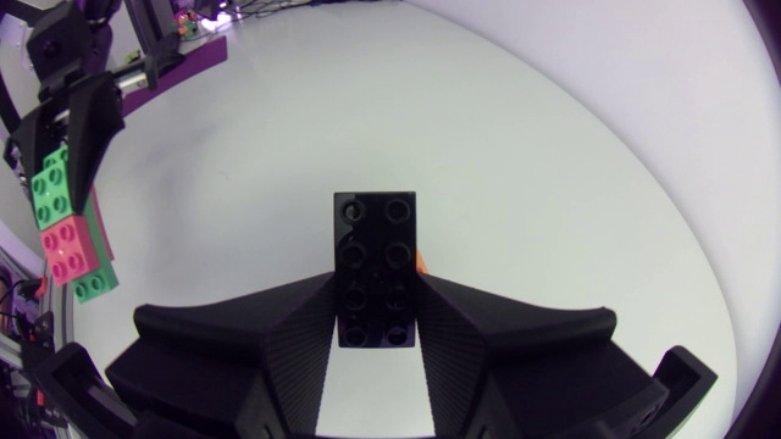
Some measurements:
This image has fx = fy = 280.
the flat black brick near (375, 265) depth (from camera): 10.3 centimeters
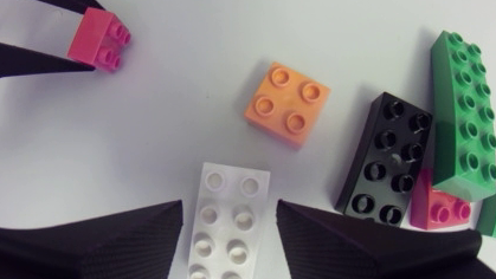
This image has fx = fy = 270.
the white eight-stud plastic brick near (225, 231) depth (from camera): 13.8 centimeters
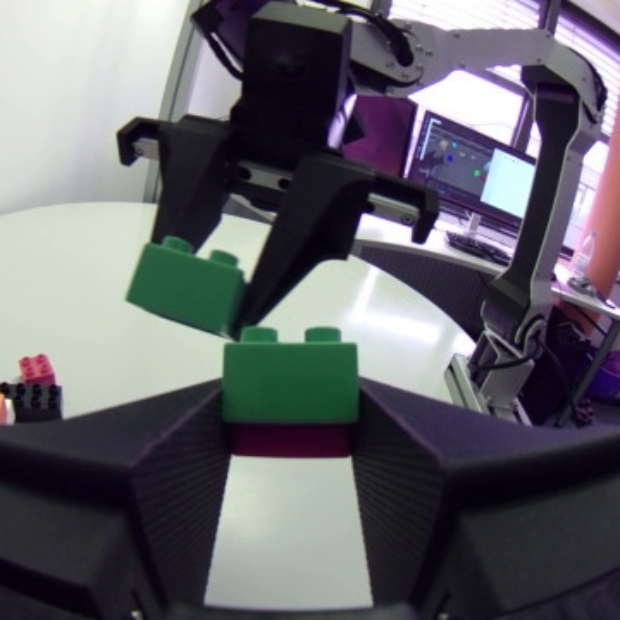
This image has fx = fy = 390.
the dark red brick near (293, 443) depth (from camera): 9.4 centimeters
